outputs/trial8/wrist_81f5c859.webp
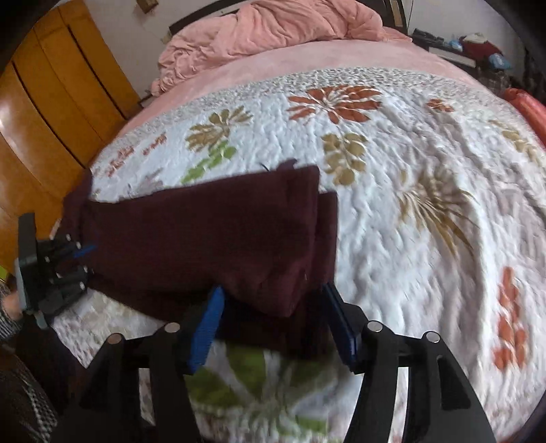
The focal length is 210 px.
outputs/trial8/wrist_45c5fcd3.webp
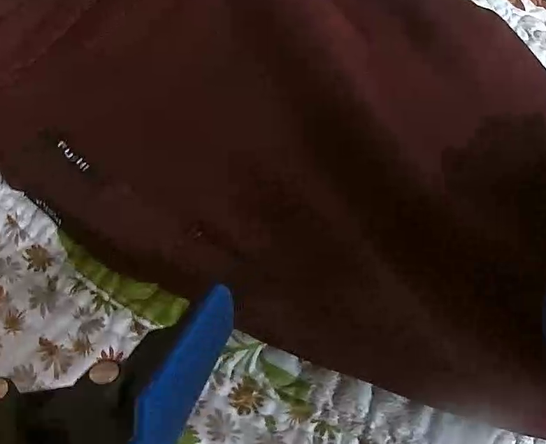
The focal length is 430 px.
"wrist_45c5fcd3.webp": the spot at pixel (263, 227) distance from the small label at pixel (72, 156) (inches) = 3.3
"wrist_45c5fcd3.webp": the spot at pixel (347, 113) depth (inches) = 7.6
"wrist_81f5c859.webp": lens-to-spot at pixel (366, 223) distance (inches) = 6.4
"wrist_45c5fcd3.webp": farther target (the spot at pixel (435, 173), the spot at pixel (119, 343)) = spot at pixel (435, 173)
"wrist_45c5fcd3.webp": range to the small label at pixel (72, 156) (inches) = 6.4
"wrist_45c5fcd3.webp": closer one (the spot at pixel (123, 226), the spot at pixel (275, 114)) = spot at pixel (123, 226)
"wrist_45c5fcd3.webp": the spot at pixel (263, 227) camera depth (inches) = 6.8
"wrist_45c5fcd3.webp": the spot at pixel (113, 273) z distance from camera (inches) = 6.6
